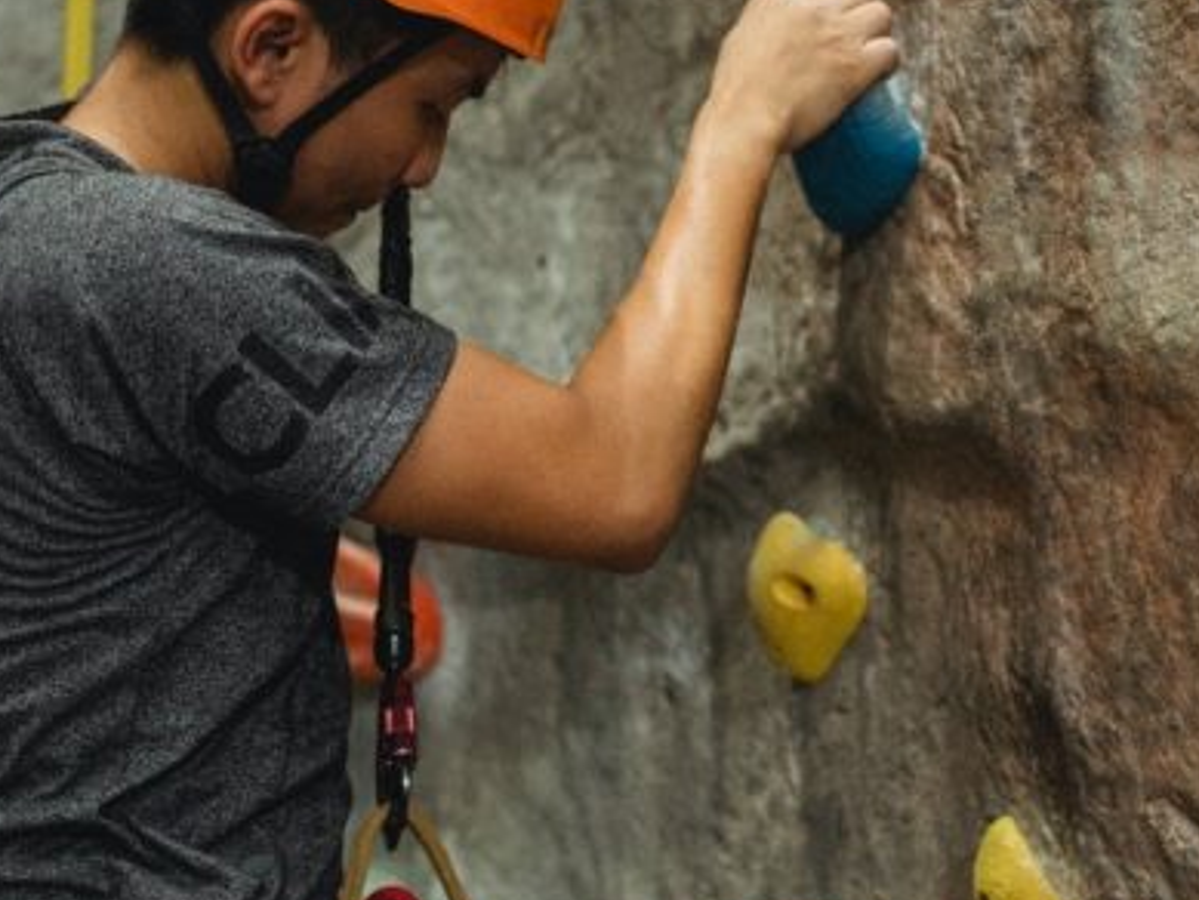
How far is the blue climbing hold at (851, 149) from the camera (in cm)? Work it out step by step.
Edges: (810, 212), (918, 116)
Physical size ≈ 10.1 cm
Apparent size = √((918 - 810)² + (212 - 116)²) = 144 px
Focal length ≈ 2940 px
Distance from the camera = focal length × physical size / apparent size = 2940 × 10.1 / 144 = 206.2 cm
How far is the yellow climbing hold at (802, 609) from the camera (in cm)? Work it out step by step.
Edges: (797, 515), (798, 686)
Physical size ≈ 12.7 cm
Apparent size = √((798 - 797)² + (686 - 515)²) = 171 px
Distance from the camera = focal length × physical size / apparent size = 2940 × 12.7 / 171 = 218.4 cm
